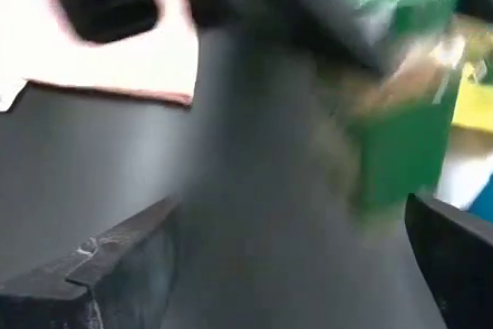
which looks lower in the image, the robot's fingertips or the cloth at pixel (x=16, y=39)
the robot's fingertips
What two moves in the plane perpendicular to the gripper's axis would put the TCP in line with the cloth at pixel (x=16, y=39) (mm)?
260 millimetres left, 34 millimetres up
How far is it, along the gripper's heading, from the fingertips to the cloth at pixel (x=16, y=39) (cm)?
27.2 centimetres
